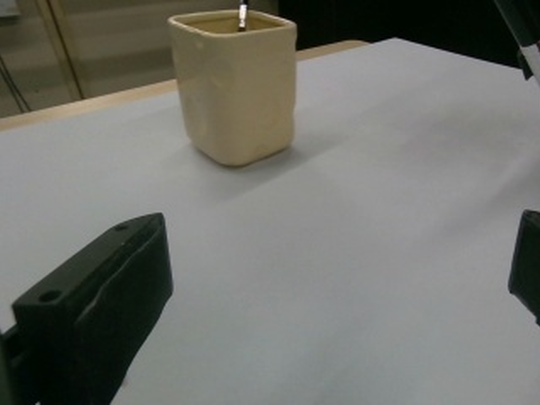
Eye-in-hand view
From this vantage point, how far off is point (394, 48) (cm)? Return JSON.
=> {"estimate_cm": 62.1}
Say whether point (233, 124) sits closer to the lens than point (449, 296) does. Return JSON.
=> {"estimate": false}
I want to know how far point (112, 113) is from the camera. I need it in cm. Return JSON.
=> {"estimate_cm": 41.3}
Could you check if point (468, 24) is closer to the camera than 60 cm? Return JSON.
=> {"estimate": false}
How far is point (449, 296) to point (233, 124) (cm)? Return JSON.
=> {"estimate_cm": 19.4}
